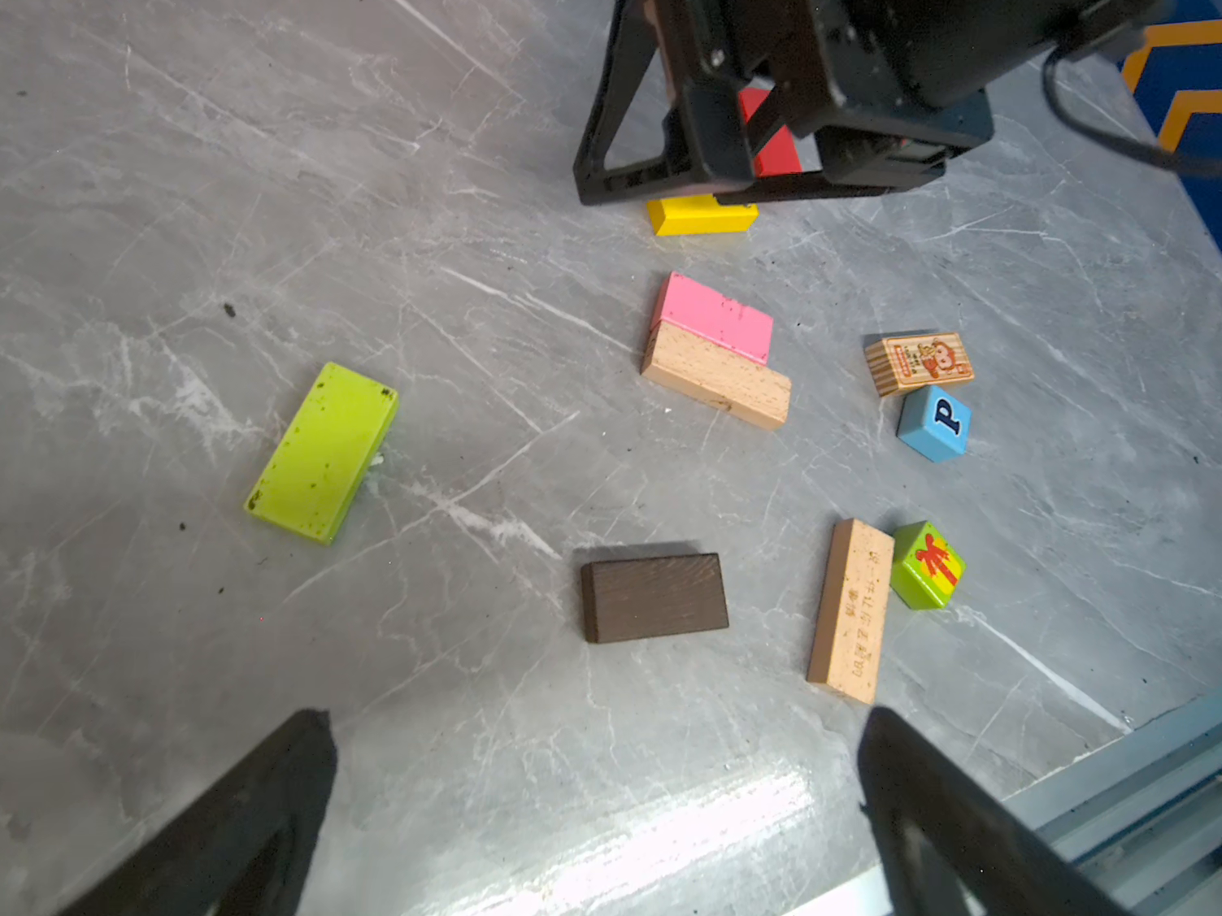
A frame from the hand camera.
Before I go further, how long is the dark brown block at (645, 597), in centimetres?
6.1
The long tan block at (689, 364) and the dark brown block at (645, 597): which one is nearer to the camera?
dark brown block
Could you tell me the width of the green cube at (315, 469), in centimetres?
3.2
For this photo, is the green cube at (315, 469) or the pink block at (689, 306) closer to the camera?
green cube
